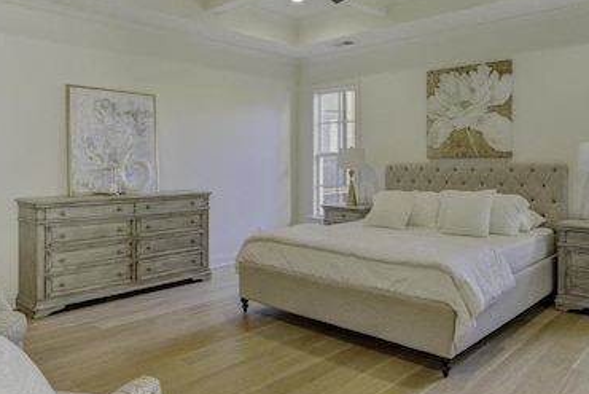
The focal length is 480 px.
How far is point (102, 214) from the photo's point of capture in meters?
4.84

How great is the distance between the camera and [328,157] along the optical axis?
6840 millimetres

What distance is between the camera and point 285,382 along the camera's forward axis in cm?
305

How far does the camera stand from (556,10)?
425 cm

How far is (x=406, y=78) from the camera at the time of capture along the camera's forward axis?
5645 mm

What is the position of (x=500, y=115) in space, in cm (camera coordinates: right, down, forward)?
(216, -85, 478)

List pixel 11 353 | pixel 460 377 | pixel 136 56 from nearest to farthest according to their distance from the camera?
pixel 11 353
pixel 460 377
pixel 136 56

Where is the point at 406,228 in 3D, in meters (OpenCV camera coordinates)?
(1.09, 0.30, 4.56)

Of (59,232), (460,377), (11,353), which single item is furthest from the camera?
(59,232)

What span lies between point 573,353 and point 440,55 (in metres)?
3.46

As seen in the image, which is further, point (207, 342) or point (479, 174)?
point (479, 174)

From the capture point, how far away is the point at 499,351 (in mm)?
3289

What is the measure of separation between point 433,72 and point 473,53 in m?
0.50

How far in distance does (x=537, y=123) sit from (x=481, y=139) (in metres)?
0.60

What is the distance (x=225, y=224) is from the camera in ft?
20.7

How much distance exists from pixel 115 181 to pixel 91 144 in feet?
1.41

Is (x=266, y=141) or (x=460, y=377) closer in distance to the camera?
(x=460, y=377)

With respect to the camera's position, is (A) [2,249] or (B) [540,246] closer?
(B) [540,246]

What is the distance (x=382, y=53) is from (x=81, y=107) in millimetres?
3389

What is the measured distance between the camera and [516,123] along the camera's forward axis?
15.4 feet

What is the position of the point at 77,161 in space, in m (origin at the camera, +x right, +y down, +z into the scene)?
(-2.08, -0.36, 5.07)

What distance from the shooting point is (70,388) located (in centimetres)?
314

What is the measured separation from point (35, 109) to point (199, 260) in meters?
2.15
